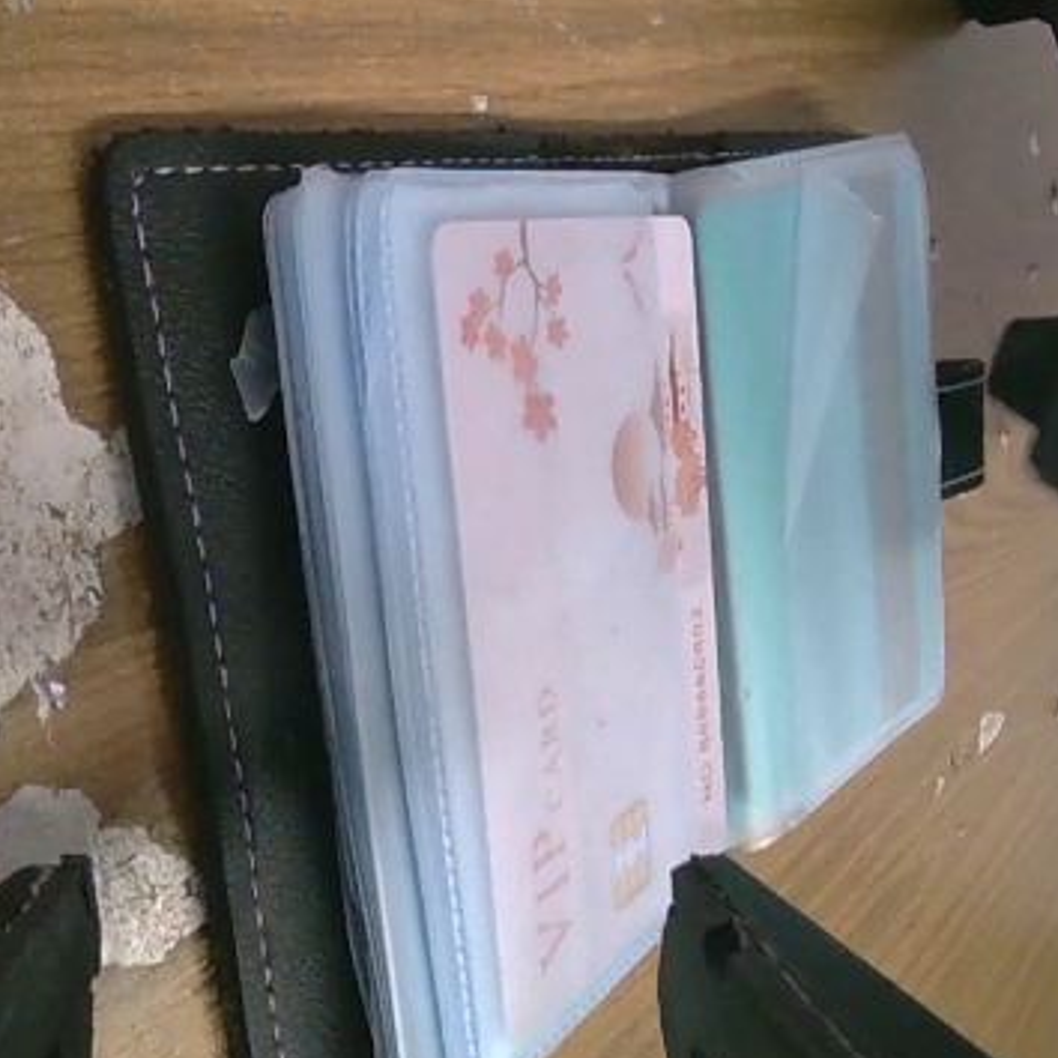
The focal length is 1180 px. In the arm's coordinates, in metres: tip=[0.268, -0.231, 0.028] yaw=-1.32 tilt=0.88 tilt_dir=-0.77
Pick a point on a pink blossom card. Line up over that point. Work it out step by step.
Pink blossom card: pixel (566, 682)
Spot straight below the gripper: (244, 887)
Gap right in the picture ≈ 0.039 m
Gap up in the picture ≈ 0.014 m
Picture right, in the arm's axes = (cos(yaw), sin(yaw)) = (cos(-1.32), sin(-1.32)) = (0.248, -0.969)
Picture up, in the arm's axes = (-sin(yaw), cos(yaw)) = (0.969, 0.248)
Move = gap right * picture right + gap up * picture up = 0.039 * (0.248, -0.969) + 0.014 * (0.969, 0.248) = (0.023, -0.034) m
New position = tip + move = (0.268, -0.231) + (0.023, -0.034) = (0.291, -0.265) m
Distance to move = sqrt(0.023^2 + (-0.034)^2) = 0.041 m
Lined up to begin with (within 0.02 m)? 0.041 >= 0.02, so no
